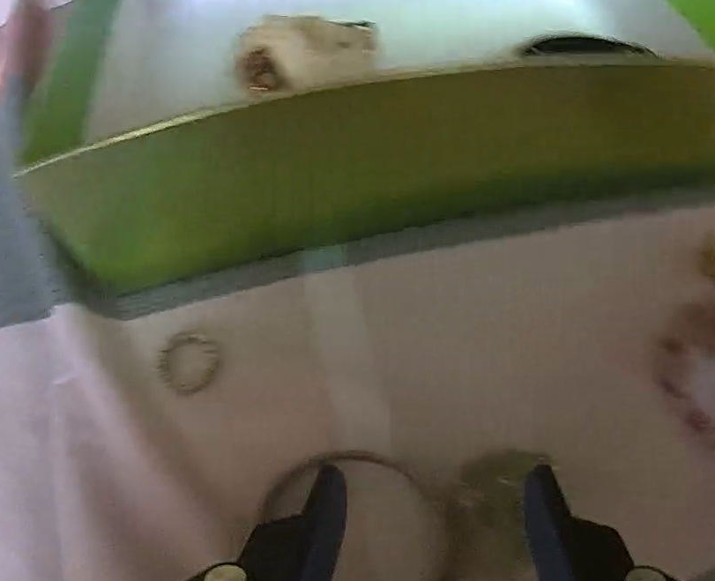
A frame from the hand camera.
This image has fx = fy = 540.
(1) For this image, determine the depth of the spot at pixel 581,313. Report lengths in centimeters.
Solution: 17.6 centimeters, roughly.
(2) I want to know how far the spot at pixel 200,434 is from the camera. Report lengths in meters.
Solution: Estimated at 0.163 meters.
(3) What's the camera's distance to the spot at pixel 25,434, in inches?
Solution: Its depth is about 6.5 inches.
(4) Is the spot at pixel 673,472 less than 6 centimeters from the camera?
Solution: no
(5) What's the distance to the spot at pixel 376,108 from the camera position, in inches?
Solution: Roughly 5.6 inches.
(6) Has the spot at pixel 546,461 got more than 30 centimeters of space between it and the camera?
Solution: no
